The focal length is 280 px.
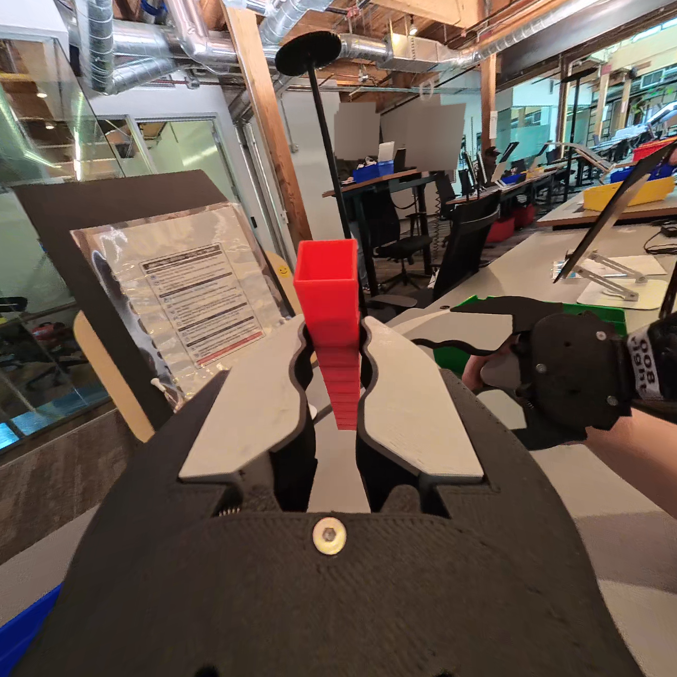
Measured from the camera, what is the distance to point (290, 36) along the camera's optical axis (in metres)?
3.578

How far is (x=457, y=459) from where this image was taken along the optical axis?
6.7cm

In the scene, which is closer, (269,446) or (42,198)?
(269,446)

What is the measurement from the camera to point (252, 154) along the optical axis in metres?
4.319

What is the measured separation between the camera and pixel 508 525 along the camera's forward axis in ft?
0.181

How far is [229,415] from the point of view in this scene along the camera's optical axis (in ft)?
0.251

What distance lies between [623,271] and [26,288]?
6.232 m

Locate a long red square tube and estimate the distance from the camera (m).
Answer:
[328,304], 0.100 m

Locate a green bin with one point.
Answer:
[601, 315]

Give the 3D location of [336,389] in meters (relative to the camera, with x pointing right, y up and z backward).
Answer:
(-0.001, -0.027, -0.154)

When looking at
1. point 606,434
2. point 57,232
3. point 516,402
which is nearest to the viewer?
point 516,402

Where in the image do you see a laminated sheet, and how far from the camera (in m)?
(183, 293), 0.447 m

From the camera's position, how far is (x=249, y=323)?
1.642 feet

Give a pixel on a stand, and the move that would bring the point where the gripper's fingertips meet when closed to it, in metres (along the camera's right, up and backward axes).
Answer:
(623, 291), offset (0.779, 0.121, -0.630)

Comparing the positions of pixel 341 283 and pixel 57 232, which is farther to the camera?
pixel 57 232

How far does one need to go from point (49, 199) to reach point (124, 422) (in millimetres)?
2267

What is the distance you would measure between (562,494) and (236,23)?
11.933ft

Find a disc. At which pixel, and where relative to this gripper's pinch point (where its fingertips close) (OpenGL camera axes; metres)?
(308, 54), offset (-0.171, 1.629, -1.492)

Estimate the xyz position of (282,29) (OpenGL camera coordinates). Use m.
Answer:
(-0.524, 2.914, -2.681)

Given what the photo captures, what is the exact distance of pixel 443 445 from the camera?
0.070 metres

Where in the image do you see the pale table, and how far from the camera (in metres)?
[531, 256], 1.307 metres

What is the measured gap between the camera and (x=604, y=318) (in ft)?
1.786

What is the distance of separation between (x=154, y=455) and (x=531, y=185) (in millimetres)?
5862
